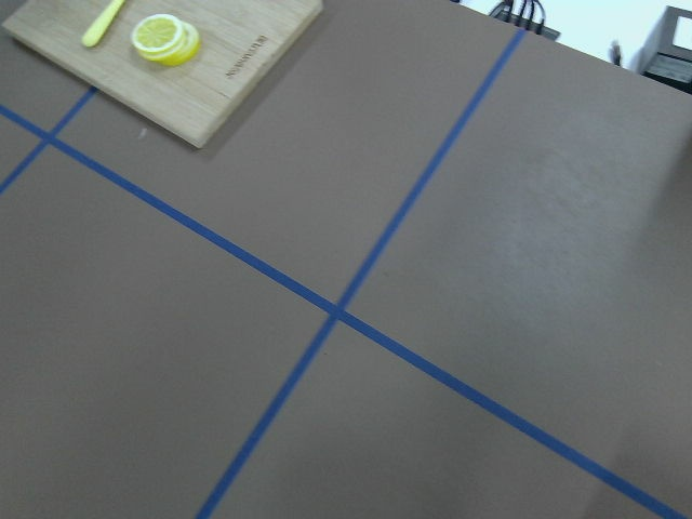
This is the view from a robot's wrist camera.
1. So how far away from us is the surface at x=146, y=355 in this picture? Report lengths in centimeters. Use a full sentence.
The range from the camera to the surface at x=146, y=355 is 46.8 cm.
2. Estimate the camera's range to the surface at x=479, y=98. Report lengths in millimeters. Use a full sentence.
The surface at x=479, y=98 appears at a camera distance of 548 mm.
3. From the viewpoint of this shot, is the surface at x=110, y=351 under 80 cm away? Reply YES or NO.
YES
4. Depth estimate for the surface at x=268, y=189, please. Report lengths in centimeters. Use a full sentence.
In this image, the depth of the surface at x=268, y=189 is roughly 52.4 cm.
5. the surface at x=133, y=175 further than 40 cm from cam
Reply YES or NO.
YES
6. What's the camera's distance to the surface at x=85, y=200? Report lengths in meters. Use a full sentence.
From the viewpoint of this photo, the surface at x=85, y=200 is 0.536 m away.
